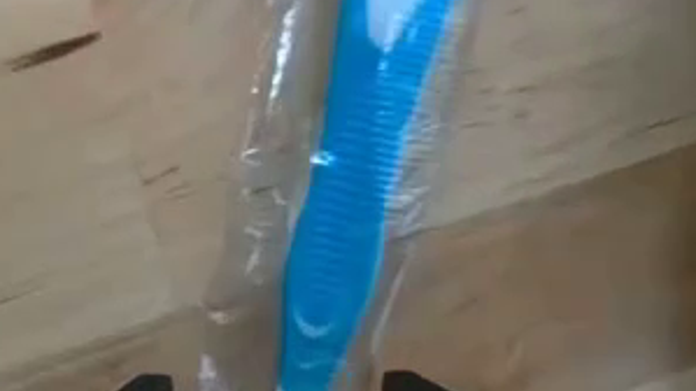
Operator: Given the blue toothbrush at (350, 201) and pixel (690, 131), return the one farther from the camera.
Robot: pixel (690, 131)
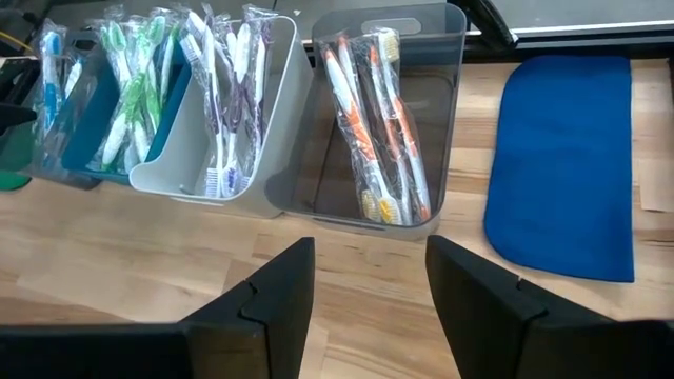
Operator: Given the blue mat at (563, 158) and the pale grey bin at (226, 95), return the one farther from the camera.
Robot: pale grey bin
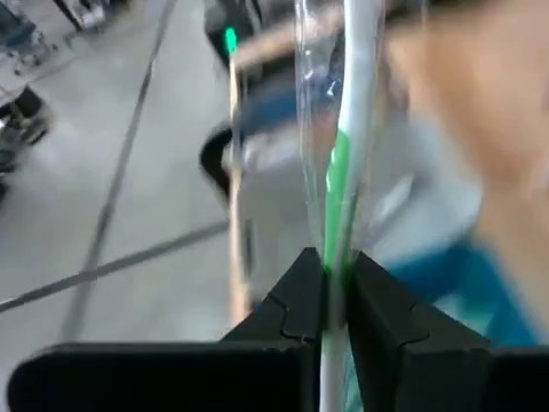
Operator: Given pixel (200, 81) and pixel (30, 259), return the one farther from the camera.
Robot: pixel (200, 81)
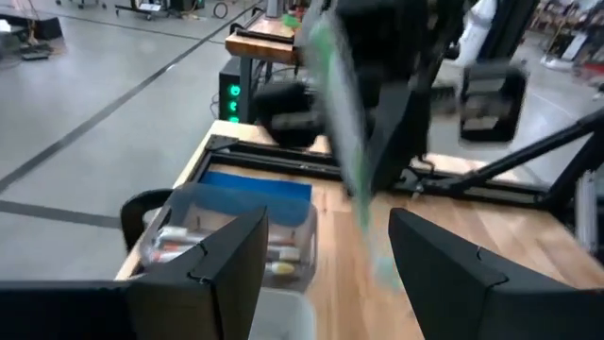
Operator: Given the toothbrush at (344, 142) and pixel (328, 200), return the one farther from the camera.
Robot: pixel (328, 200)
